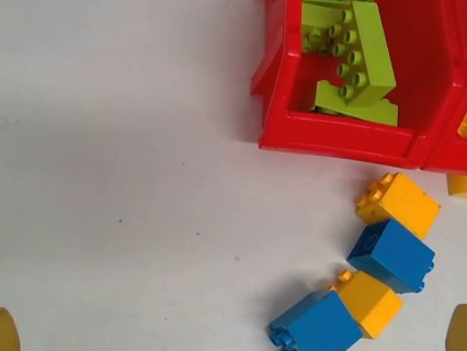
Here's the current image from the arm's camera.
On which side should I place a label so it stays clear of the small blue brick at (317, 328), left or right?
left
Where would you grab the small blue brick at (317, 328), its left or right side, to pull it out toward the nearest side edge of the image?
right
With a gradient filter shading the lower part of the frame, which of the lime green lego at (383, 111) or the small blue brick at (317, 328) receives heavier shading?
the small blue brick
